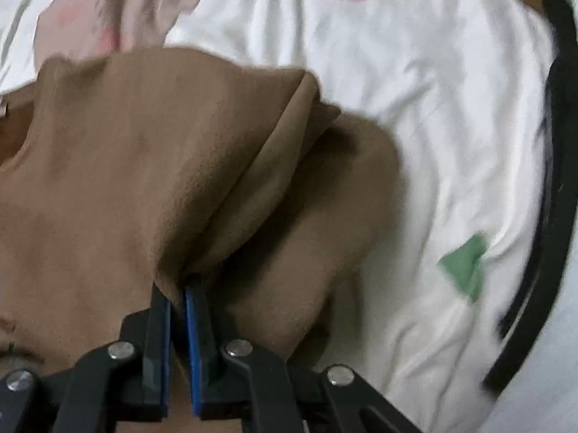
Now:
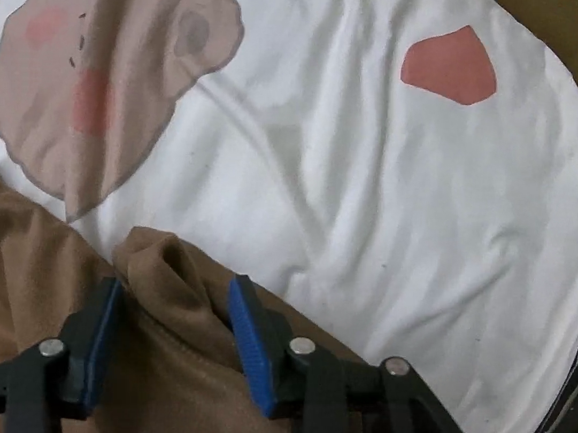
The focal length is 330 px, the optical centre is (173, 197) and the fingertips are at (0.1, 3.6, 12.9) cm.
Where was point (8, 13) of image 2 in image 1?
[39, 12]
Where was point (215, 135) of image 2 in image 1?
[192, 43]
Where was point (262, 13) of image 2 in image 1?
out of view
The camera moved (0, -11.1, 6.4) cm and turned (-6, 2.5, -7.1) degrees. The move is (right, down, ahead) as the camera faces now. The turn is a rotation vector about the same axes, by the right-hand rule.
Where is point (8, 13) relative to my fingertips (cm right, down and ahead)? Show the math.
Same point in image 1: (39, 12)
Lens distortion: too large to triangulate
Estimated depth ≈ 22.4 cm
Right of the camera ≈ -14.2 cm
Down from the camera ≈ -15.7 cm
Offset = (right, down, depth) - fingertips = (-14.2, -15.7, 22.4) - (0.1, 3.6, 12.9) = (-14.3, -19.3, 9.5) cm
Is that point where the fingertips would close? no
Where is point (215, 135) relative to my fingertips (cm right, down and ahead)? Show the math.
Same point in image 1: (192, 43)
Lens distortion: too large to triangulate
Estimated depth ≈ 16.1 cm
Right of the camera = (x - centre x) * depth / focal length = (215 - 173) * 16.1 / 330 = 2.0 cm
Down from the camera = (y - centre y) * depth / focal length = (135 - 197) * 16.1 / 330 = -3.0 cm
Offset = (right, down, depth) - fingertips = (2.0, -3.0, 16.1) - (0.1, 3.6, 12.9) = (1.9, -6.6, 3.2) cm
Is that point where the fingertips would close? no
